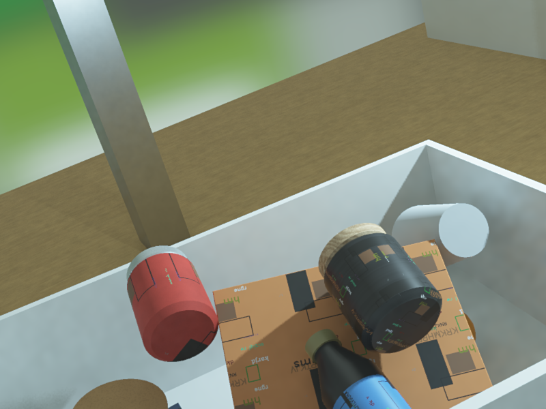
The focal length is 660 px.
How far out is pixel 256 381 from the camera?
23.20 inches

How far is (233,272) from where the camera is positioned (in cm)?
75.9

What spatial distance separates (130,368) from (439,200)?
420 mm

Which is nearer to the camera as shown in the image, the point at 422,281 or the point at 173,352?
the point at 422,281

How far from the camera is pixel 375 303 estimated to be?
52.6 centimetres

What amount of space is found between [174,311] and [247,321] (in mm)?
71

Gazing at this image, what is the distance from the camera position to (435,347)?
1.941 feet

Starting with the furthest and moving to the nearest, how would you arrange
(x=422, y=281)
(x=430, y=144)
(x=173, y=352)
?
(x=430, y=144) > (x=173, y=352) > (x=422, y=281)

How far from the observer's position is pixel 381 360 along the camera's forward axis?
590mm

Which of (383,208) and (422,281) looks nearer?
(422,281)

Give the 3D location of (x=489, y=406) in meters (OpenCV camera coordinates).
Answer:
(0.133, 0.124, 0.405)

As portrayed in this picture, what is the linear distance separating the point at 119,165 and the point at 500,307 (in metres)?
2.313

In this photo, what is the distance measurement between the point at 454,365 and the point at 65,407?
430 millimetres

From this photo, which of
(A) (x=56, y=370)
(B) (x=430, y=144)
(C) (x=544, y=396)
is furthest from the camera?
(B) (x=430, y=144)

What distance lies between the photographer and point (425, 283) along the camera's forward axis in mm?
535

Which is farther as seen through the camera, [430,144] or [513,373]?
[430,144]

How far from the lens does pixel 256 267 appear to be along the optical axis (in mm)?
768

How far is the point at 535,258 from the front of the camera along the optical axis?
2.204 feet

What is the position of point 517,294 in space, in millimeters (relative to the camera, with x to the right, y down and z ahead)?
(270, 99, 731)

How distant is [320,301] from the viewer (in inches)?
24.53

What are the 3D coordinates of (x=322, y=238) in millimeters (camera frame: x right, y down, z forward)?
(59, 41, 787)

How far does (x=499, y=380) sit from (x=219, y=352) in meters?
0.316
